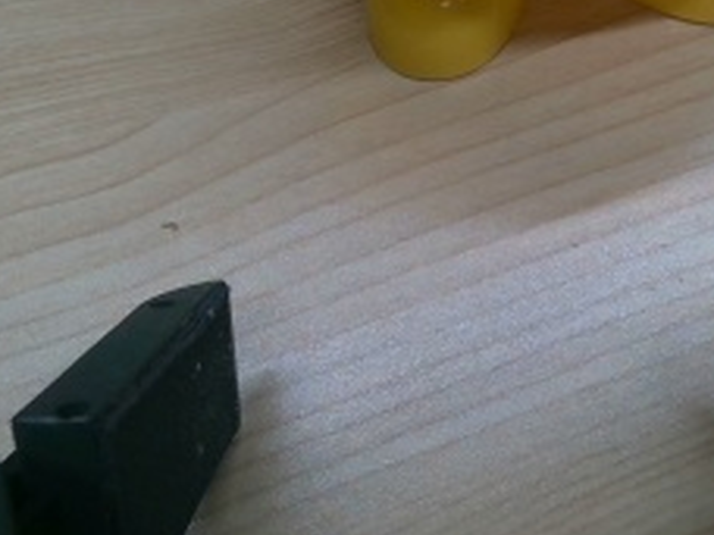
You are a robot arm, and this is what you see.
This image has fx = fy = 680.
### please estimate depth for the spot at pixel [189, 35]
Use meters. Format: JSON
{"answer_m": 0.148}

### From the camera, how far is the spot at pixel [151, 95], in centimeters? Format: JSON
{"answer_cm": 14.0}

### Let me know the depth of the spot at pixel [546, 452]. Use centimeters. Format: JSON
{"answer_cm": 9.7}

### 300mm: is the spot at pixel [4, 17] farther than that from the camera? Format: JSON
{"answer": false}

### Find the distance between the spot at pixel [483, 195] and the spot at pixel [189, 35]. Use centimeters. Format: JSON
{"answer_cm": 7.2}

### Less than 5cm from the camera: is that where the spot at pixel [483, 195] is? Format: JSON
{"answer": false}

